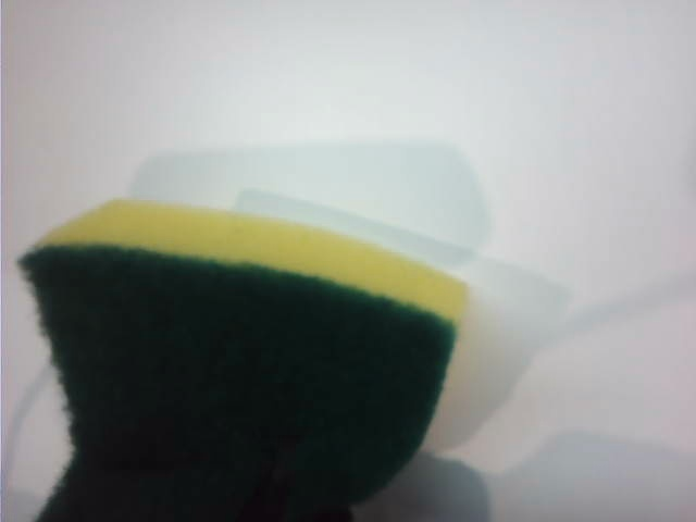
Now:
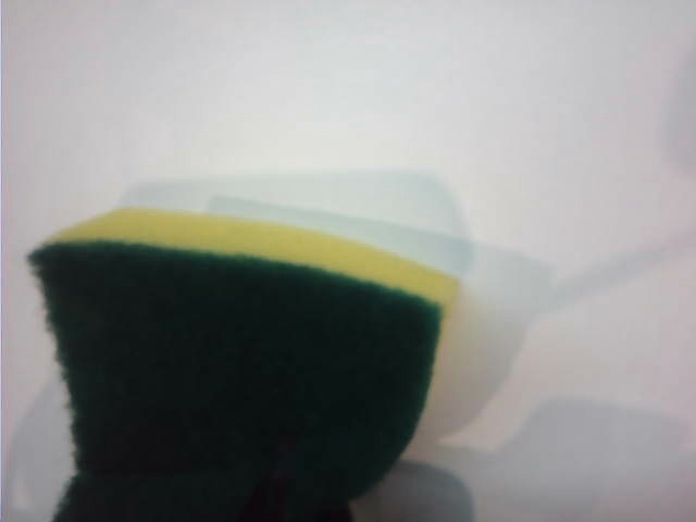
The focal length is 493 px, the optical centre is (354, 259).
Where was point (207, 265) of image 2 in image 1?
moved
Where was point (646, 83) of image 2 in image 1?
out of view
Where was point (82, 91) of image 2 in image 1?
out of view
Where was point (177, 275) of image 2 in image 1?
moved
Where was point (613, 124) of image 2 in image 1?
out of view
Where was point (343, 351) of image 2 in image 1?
moved
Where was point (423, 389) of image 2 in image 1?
moved
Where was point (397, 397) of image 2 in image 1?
moved
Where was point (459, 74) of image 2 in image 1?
out of view
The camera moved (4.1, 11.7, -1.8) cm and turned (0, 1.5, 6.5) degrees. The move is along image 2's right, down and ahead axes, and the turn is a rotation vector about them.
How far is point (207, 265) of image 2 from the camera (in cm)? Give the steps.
Match in image 1: it moved, so can't triangulate
Depth ≈ 8.9 cm
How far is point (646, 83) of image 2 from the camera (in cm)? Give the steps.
Match in image 1: out of view, so can't triangulate
Depth ≈ 8.8 cm
